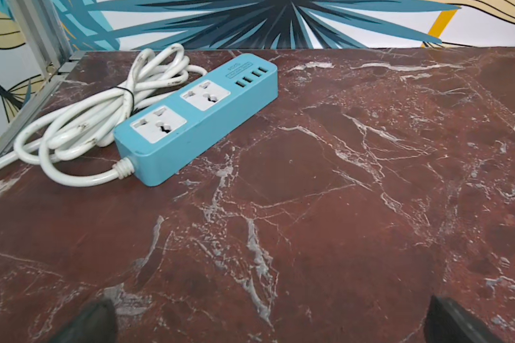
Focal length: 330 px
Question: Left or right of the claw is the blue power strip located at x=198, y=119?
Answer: left

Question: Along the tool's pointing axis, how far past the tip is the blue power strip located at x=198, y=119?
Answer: about 18.1 cm

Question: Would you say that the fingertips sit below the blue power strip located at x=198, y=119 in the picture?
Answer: yes

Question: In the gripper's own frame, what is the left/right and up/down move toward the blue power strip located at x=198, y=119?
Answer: left by 5.8 cm, down by 2.9 cm

